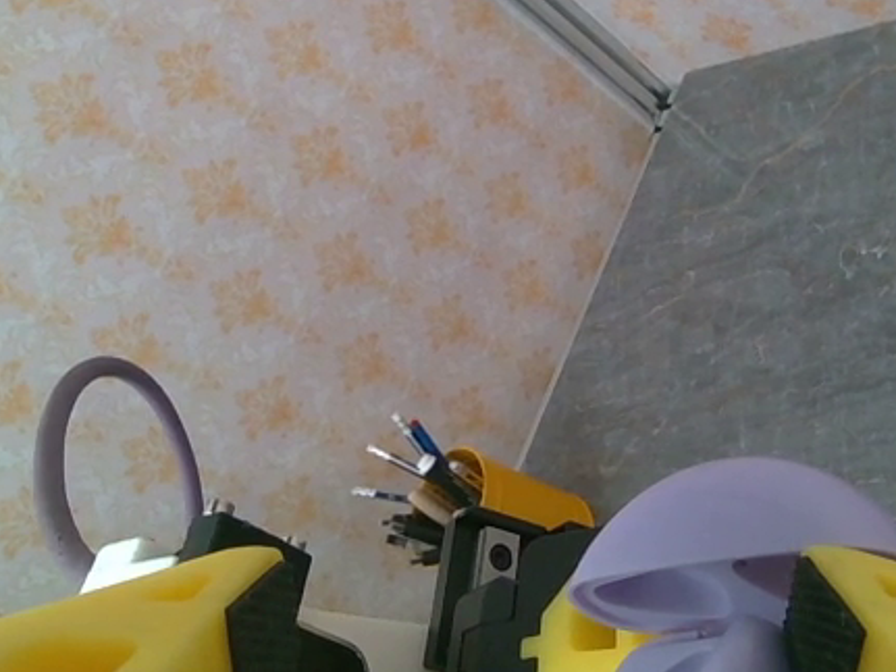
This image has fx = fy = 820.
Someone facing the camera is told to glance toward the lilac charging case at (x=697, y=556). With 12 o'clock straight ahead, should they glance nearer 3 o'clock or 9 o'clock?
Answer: 9 o'clock
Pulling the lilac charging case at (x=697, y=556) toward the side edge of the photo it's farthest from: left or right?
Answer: left
